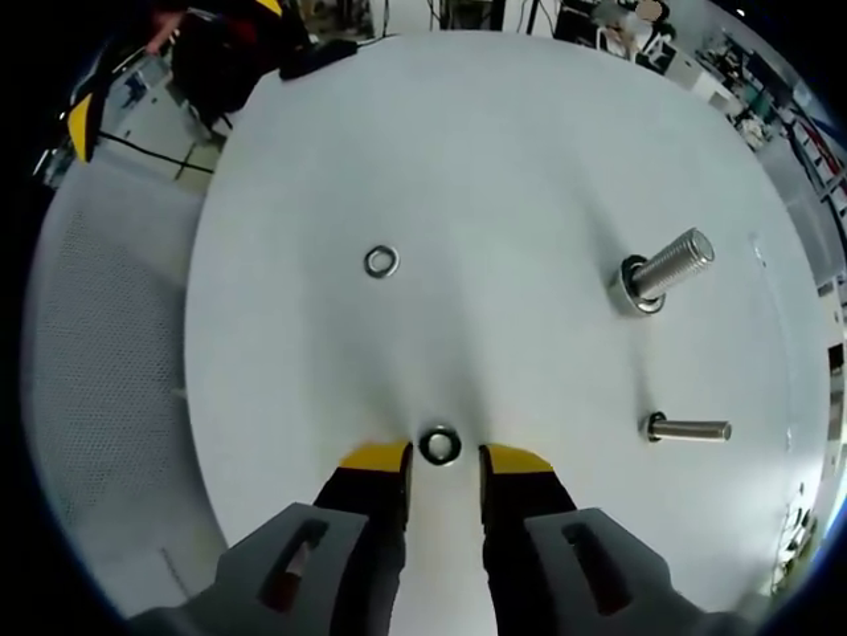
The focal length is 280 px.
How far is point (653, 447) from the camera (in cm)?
11.5
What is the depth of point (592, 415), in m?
0.122
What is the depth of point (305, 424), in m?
0.125
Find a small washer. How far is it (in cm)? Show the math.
Pixel: (377, 270)
Opposite edges: (364, 262), (399, 262)
Apparent size = 399 - 364 = 35 px
Actual size ≈ 1.9 cm
Distance = focal length * actual size / apparent size = 280 * 1.9 / 35 = 15.2 cm
